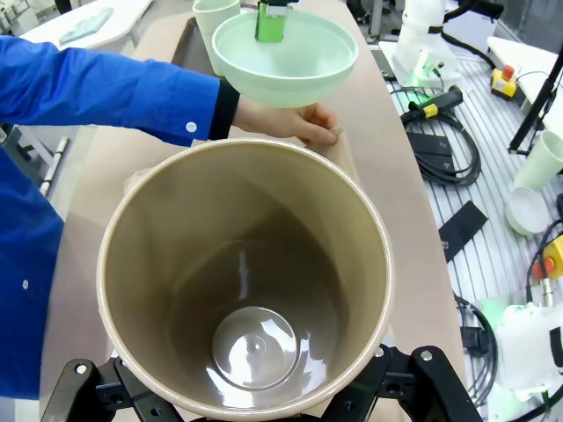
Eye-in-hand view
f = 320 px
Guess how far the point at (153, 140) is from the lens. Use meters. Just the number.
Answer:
0.543
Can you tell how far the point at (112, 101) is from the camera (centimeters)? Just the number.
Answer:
33.0
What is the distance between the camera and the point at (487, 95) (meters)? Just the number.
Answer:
0.759
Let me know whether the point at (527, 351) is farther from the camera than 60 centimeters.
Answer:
no
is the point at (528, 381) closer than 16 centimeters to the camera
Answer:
no
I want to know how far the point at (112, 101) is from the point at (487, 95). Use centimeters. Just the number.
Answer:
96.5
